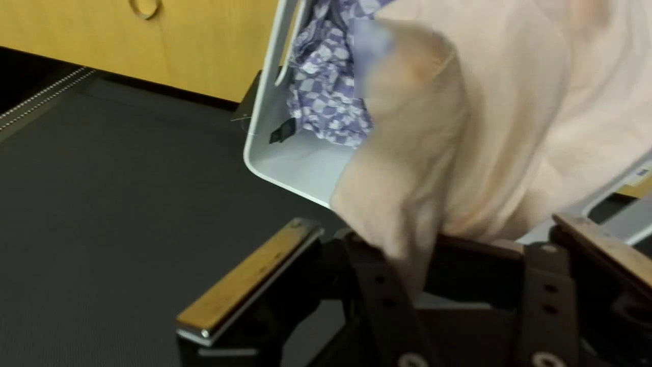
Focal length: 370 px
depth to point <511, 164>	13 cm
3D distance between point <230, 105> and point <32, 31>	31 cm
more distant: point <18, 175> or point <32, 31>	point <32, 31>
